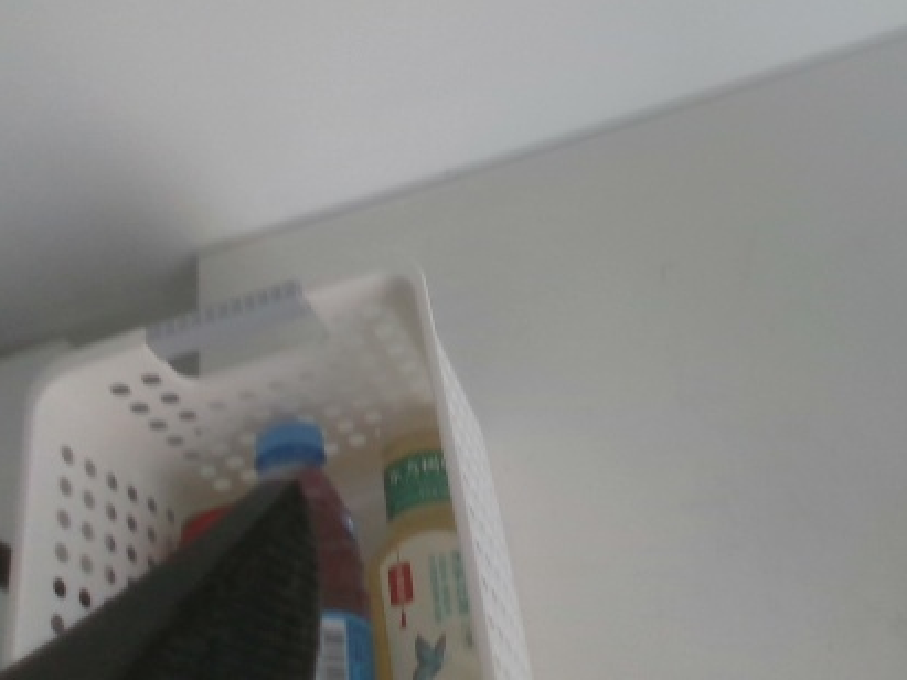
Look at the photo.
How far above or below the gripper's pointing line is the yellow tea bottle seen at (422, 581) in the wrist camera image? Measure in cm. Down 20.9 cm.
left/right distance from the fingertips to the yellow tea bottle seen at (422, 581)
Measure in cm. Left 8.1 cm.
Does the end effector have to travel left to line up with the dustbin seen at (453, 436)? Yes.
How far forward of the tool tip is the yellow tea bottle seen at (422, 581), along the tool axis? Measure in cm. 26.6 cm.
